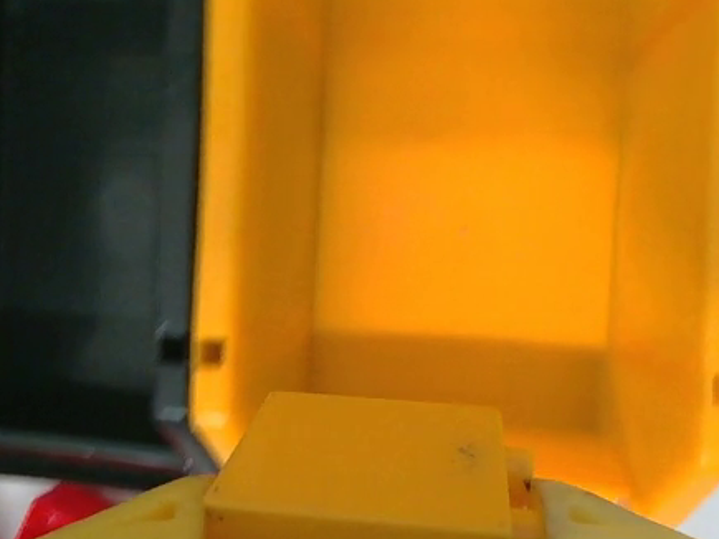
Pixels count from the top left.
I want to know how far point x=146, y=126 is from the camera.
23.3 cm

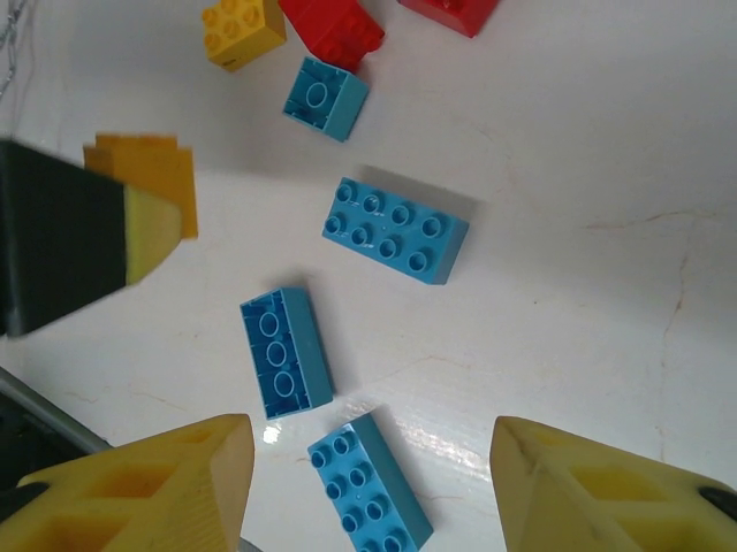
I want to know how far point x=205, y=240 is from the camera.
29.7 cm

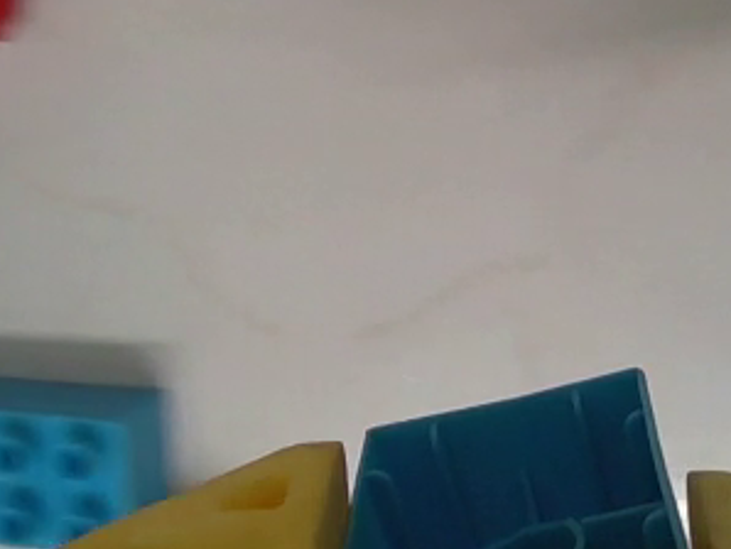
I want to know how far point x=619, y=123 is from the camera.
18.3 cm

